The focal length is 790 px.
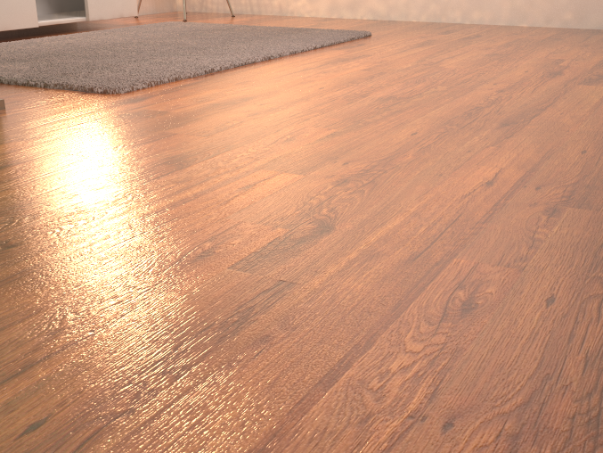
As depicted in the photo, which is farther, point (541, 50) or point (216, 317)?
point (541, 50)

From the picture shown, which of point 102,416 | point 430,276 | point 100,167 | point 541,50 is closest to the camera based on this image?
point 102,416

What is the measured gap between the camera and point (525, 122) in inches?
83.0

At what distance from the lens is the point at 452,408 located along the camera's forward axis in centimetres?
77

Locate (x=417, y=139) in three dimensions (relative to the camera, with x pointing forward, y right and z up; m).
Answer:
(1.91, 0.28, 0.20)

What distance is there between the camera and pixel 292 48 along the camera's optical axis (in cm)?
349

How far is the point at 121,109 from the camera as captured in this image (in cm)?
226

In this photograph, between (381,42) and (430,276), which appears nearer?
(430,276)

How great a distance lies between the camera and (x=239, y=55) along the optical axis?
326 cm

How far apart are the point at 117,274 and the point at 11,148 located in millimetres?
852

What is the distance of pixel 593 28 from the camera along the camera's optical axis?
181 inches

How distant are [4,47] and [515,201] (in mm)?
2742

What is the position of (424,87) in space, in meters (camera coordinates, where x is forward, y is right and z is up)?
(2.64, 0.40, 0.45)

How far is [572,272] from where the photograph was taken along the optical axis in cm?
111

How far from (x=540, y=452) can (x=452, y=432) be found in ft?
0.26

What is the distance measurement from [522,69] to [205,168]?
5.93 ft

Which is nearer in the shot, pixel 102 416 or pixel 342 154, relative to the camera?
pixel 102 416

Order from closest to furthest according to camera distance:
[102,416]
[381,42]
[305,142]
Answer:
1. [102,416]
2. [305,142]
3. [381,42]

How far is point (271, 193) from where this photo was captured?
148 cm

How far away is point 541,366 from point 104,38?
11.1 ft

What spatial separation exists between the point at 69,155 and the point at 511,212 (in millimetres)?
956

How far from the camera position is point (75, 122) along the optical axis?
2.08 metres

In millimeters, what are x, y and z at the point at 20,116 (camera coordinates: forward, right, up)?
(2160, -761, 295)
